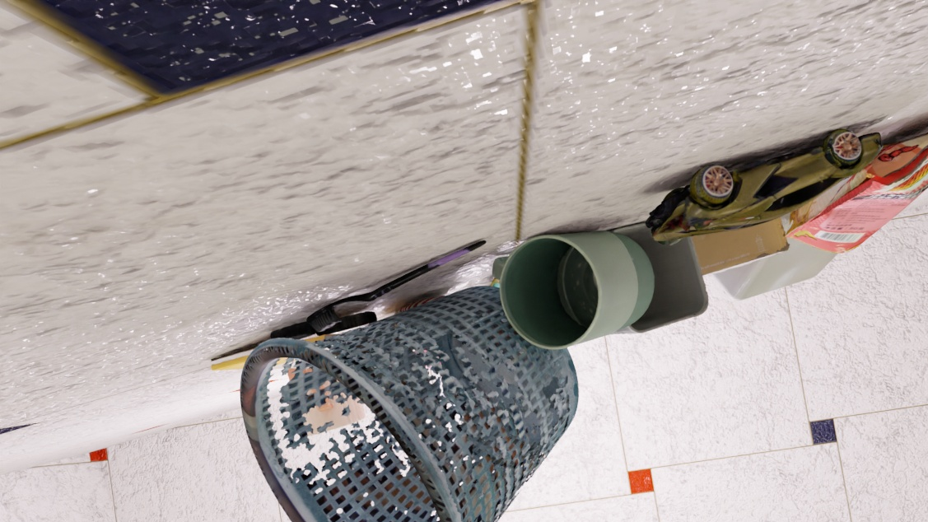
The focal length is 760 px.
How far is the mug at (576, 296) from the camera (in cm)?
58.1
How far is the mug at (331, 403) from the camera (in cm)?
94.9
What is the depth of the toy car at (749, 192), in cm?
47.9
